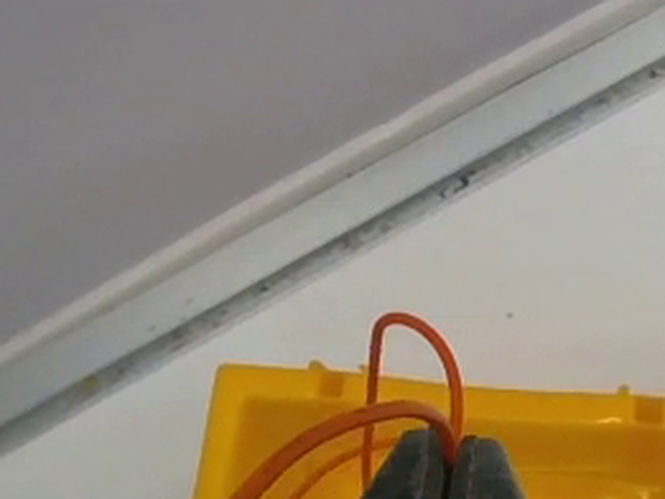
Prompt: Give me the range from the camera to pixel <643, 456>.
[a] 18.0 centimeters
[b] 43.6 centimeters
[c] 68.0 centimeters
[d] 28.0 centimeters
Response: [d] 28.0 centimeters

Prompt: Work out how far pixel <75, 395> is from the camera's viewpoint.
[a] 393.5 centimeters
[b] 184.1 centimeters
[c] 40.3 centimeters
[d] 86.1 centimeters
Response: [c] 40.3 centimeters

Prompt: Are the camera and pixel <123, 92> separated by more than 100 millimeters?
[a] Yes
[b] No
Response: [a] Yes

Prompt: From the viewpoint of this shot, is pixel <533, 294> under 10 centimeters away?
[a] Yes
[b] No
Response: [b] No

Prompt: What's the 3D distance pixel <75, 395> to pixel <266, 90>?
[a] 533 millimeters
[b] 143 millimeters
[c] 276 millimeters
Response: [b] 143 millimeters

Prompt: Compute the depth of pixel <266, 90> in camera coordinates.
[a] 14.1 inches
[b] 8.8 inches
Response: [a] 14.1 inches

